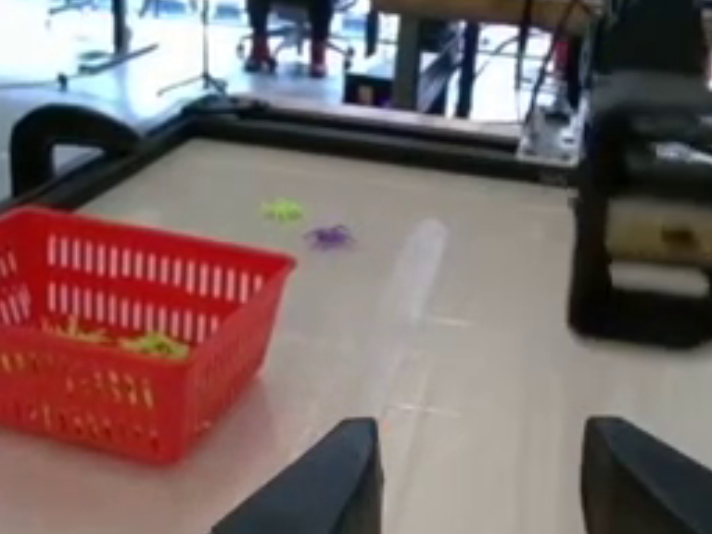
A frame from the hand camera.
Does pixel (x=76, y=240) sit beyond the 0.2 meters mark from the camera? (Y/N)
Y.
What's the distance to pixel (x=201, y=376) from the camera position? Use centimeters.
Pixel (x=201, y=376) sits about 35.3 centimeters away.
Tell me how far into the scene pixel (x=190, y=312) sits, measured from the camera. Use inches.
16.9 inches or so.
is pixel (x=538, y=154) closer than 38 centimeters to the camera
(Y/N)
N.
